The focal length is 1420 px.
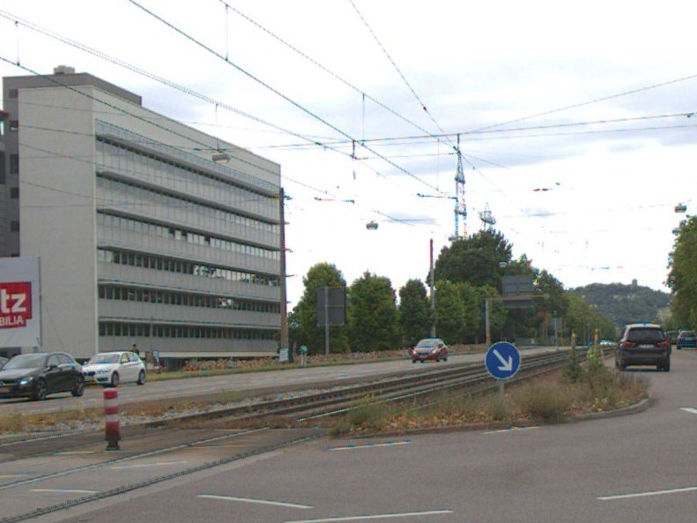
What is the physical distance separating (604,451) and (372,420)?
15.9 feet

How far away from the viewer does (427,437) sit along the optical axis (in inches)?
795

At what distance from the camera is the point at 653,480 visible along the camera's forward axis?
14115mm

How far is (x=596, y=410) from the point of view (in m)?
24.0

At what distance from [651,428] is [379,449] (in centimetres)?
475

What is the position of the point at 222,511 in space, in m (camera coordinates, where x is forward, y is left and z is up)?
(12.35, 1.08, -2.05)

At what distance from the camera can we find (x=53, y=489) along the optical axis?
48.3ft

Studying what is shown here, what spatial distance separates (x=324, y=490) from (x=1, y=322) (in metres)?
61.0

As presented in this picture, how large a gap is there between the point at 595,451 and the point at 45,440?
9141 millimetres

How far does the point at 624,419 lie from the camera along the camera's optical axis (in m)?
23.0

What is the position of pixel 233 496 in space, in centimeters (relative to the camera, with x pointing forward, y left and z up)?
(1348, 107, -210)

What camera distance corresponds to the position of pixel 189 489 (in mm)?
14101

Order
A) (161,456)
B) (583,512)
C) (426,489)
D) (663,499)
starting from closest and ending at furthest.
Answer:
(583,512), (663,499), (426,489), (161,456)

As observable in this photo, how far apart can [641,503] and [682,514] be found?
0.87 m

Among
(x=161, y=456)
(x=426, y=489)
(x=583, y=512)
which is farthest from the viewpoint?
(x=161, y=456)

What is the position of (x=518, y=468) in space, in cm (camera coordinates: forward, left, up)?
(1577, -190, -221)

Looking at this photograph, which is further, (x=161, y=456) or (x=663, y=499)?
(x=161, y=456)

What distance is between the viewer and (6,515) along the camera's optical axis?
12.7m

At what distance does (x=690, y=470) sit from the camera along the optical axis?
49.6 ft

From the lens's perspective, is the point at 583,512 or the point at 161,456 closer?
the point at 583,512

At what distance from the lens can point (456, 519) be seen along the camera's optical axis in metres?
11.5

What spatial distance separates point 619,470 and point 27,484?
6340 millimetres
